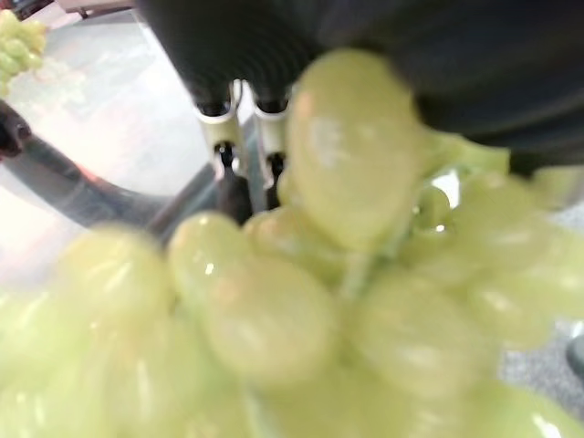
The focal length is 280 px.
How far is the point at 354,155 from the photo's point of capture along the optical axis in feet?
0.24

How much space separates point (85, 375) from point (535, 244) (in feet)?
0.39

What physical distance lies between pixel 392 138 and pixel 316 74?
0.03m

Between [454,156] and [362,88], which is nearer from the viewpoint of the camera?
[362,88]

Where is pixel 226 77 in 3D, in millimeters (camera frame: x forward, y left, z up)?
(70, 18, 39)

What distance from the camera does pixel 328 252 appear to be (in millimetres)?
90

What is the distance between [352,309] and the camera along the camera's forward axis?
8.7cm

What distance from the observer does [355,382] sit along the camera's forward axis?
82mm

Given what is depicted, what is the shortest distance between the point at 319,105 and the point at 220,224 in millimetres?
40

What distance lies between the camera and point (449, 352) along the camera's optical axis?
0.07 metres

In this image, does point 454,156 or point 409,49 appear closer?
point 409,49

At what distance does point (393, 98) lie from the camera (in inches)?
2.77

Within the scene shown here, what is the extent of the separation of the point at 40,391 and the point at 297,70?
0.09 metres

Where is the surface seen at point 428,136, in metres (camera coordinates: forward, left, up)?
(0.076, -0.034, 0.026)

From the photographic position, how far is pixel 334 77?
73mm

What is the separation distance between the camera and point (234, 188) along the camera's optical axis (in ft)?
0.37

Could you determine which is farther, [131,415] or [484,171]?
[484,171]
